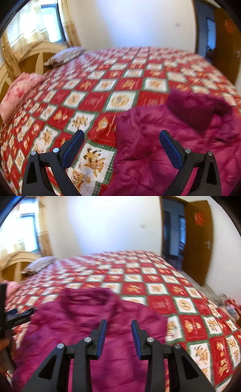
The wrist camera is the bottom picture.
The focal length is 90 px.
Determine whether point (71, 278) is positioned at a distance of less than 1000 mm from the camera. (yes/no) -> yes
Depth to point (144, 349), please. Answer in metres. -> 0.064 m
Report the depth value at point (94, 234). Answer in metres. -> 1.605 m
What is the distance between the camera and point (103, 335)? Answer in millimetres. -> 90 mm
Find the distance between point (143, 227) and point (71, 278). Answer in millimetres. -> 1885 mm
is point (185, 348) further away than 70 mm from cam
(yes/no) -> yes
